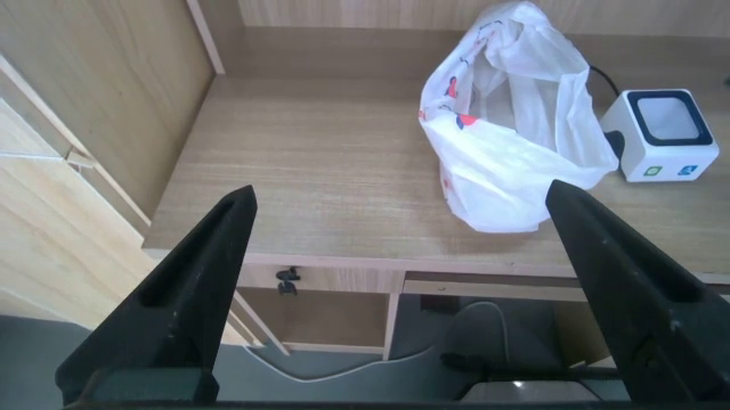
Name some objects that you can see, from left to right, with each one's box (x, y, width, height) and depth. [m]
1. wooden cabinet: [0, 0, 730, 358]; 0.448 m
2. white plastic bag: [419, 1, 199, 231]; 0.571 m
3. white cube device: [600, 90, 120, 92]; 0.471 m

